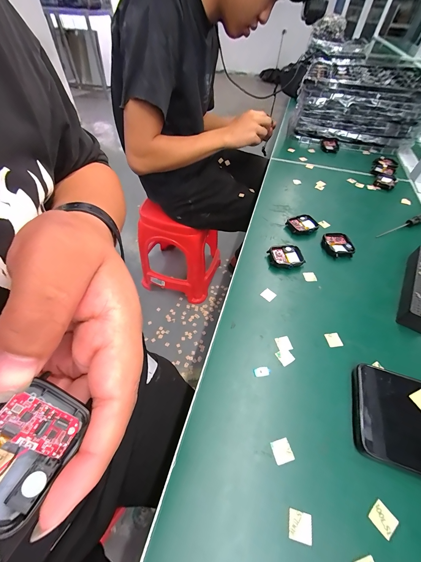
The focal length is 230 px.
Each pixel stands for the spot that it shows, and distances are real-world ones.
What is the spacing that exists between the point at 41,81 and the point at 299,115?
0.606m

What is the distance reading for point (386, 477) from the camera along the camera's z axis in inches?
7.07

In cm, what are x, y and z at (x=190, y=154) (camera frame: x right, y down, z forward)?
(-5.2, -32.8, 59.5)

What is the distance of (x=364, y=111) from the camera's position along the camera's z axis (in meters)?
0.535

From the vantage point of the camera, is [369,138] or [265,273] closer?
[265,273]

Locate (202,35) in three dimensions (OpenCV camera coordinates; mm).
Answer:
(-20, -616, 577)

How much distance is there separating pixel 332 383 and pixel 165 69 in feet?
2.098

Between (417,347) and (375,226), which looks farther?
(375,226)

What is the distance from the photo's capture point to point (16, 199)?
0.160m

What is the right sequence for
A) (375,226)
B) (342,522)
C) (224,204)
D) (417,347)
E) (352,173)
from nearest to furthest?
(342,522) → (417,347) → (375,226) → (352,173) → (224,204)

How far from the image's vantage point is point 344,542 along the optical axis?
0.159m

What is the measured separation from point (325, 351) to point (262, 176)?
672 mm

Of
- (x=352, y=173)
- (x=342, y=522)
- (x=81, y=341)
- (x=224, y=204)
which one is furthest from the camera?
(x=224, y=204)

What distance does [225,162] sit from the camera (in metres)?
0.796

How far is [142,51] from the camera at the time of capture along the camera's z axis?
44.4 cm

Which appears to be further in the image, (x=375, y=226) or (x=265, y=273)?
(x=375, y=226)

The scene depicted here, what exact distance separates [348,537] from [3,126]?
36.7cm

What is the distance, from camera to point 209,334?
1038 mm

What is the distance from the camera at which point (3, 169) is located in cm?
15.0

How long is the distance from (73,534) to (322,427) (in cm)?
33.1

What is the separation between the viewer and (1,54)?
0.497ft

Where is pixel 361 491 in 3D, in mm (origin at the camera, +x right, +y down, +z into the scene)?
(116, 161, 176)

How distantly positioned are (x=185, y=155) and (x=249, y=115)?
0.621 ft
